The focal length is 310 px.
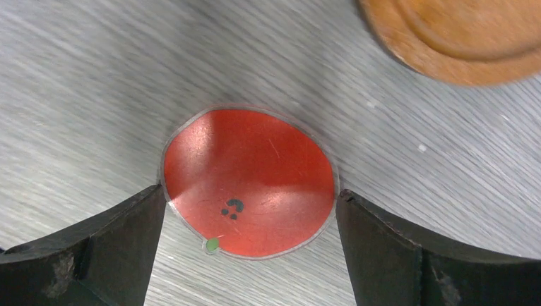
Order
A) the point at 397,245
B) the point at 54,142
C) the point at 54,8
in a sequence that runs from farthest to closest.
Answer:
the point at 54,142 > the point at 54,8 > the point at 397,245

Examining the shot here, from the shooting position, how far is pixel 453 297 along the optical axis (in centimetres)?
6.3

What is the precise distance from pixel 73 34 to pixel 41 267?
0.095 meters

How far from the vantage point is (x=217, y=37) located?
120 millimetres

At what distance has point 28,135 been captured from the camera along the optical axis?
0.435 ft

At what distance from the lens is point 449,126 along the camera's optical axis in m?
0.141

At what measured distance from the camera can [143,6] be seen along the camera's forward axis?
11.4 centimetres

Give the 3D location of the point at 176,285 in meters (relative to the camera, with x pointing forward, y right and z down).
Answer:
(0.175, -0.056, 0.078)

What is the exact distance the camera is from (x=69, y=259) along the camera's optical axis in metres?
0.070

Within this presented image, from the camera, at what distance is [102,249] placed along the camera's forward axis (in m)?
0.085

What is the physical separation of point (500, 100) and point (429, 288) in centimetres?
10.5

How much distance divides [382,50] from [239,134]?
6.8 centimetres

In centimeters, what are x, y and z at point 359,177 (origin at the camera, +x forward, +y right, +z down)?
(15.0, 4.3, 1.2)

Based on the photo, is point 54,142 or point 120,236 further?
point 54,142

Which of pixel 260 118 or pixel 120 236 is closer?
pixel 120 236

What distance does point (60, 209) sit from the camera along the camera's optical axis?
0.491 feet

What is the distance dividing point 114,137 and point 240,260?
9.2 centimetres

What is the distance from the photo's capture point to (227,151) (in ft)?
0.448

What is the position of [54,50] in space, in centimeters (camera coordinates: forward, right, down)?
(11.8, -8.7, -4.1)

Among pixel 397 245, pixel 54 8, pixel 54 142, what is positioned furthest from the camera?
pixel 54 142

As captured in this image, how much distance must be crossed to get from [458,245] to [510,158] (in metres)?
0.096

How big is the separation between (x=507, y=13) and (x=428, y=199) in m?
0.086

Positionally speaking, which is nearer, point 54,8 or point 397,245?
point 397,245
